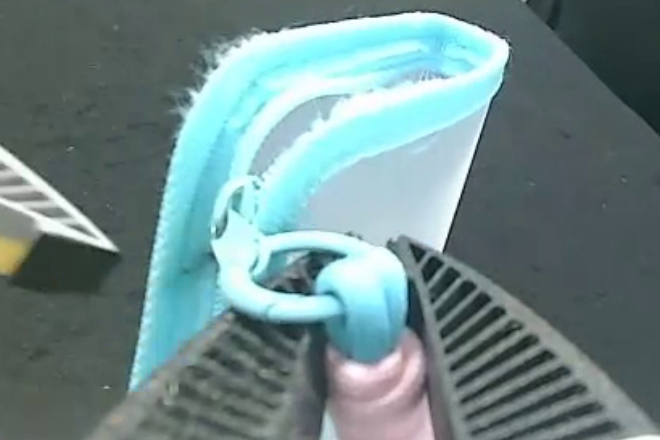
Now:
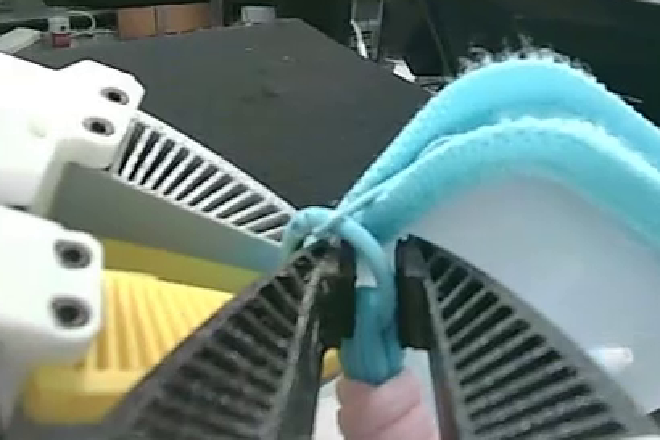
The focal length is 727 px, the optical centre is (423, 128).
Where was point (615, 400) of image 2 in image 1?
on the gripper
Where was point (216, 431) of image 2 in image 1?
on the gripper
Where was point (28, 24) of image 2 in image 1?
out of view
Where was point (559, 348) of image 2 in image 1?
on the gripper
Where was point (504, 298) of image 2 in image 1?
on the gripper
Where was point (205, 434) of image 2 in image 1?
on the gripper
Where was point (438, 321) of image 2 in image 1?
on the gripper
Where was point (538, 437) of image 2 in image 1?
on the gripper
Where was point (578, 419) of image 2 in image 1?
on the gripper
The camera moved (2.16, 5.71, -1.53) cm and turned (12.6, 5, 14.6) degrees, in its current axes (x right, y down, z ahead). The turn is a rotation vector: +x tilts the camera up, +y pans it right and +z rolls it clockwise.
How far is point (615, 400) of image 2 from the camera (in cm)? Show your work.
Match in image 1: it moves with the camera, so can't triangulate
Estimated depth ≈ 8.9 cm
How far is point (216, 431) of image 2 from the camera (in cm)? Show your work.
Match in image 1: it moves with the camera, so can't triangulate
Estimated depth ≈ 8.7 cm
